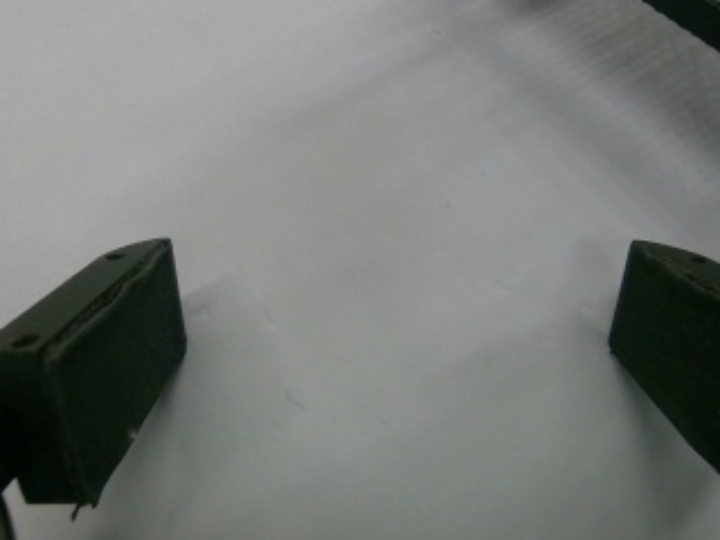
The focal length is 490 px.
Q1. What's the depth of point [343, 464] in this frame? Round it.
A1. 5 inches

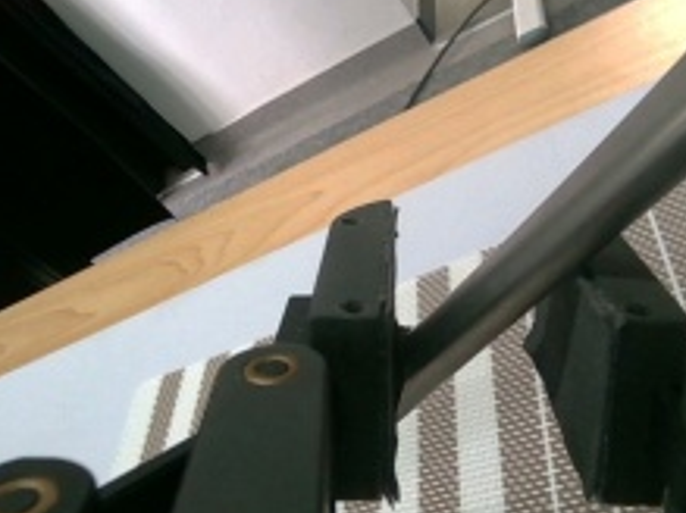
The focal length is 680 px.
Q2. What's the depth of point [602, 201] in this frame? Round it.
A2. 3 inches

